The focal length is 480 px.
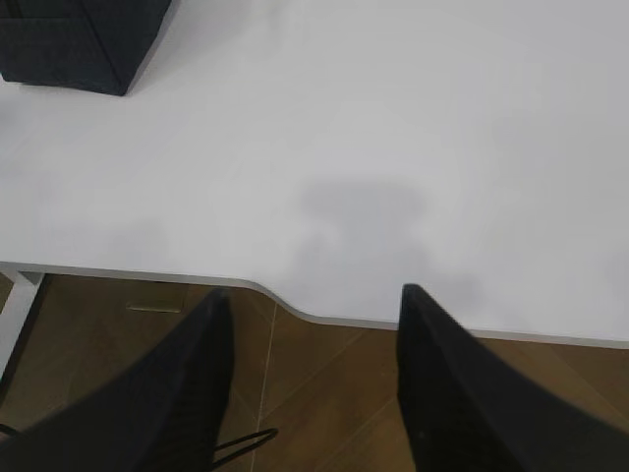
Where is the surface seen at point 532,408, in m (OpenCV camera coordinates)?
(0.031, 0.027, 0.070)

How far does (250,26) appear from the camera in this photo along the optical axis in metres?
0.516

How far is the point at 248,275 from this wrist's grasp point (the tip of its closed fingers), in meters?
0.255

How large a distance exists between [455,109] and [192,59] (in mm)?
265

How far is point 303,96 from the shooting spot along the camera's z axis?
0.462 metres

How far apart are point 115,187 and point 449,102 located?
12.18 inches

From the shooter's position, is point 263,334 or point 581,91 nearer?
point 581,91

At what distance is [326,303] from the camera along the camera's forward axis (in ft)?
1.170

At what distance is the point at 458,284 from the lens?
0.361 m

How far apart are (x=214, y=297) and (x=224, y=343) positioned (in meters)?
0.010

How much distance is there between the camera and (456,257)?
372mm

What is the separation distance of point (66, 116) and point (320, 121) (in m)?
0.239

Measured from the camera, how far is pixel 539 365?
1122 millimetres

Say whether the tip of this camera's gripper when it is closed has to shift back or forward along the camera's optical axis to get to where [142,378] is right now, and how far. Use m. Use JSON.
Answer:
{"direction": "back", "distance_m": 0.042}

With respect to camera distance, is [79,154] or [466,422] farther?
[79,154]

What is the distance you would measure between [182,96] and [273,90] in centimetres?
8.8

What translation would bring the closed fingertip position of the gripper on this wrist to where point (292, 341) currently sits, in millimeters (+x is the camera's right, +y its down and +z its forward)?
(-56, 267, 1022)

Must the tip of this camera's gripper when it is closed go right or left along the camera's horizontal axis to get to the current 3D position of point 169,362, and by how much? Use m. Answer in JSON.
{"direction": "left", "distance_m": 0.024}

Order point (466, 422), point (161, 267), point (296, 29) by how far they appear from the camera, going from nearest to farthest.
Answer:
point (466, 422), point (161, 267), point (296, 29)

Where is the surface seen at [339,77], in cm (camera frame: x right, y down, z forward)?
(2.2, -13.8, 47.3)

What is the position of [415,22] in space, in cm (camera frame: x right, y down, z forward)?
(10.4, -20.6, 51.0)

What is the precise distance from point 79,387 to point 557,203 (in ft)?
3.558

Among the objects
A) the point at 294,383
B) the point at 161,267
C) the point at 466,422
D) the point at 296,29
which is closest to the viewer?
the point at 466,422

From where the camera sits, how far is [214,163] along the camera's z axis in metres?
0.425

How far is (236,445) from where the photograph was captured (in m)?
1.031

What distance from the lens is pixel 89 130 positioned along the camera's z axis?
1.467 ft

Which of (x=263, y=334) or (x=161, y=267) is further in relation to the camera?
(x=263, y=334)
